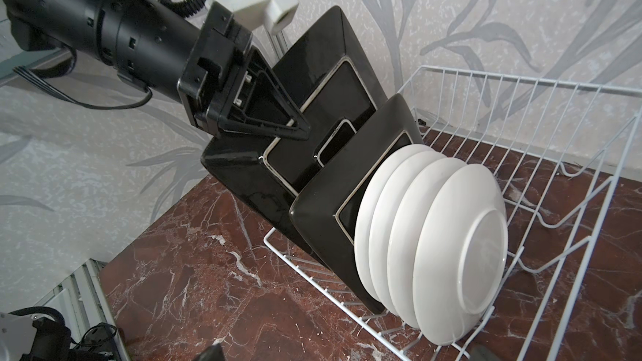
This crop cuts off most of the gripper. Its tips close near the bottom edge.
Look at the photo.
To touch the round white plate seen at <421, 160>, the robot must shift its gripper 9.2 centimetres right, 1.5 centimetres up and 21.3 centimetres forward.
